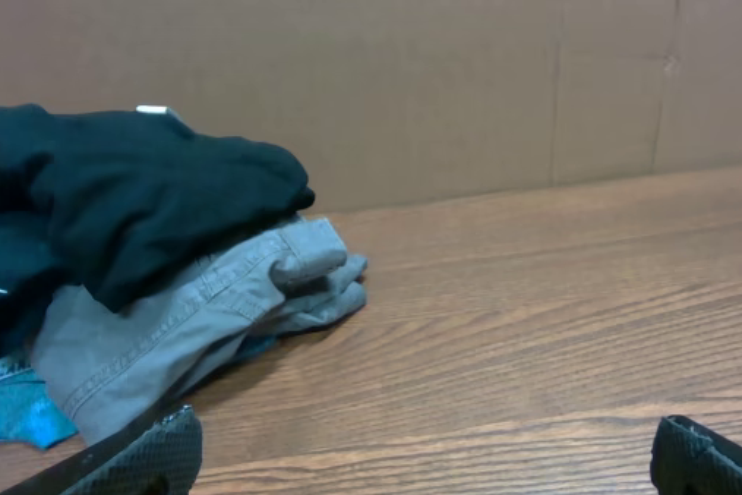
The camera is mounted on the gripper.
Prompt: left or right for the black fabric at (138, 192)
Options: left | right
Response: left

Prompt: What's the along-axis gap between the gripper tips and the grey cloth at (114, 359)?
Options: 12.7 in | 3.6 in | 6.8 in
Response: 6.8 in

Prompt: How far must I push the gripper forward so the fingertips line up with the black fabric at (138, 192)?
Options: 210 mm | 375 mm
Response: 210 mm

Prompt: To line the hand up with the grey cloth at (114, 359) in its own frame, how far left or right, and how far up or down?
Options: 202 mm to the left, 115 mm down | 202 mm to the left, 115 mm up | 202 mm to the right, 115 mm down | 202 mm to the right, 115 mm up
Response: 202 mm to the left, 115 mm down

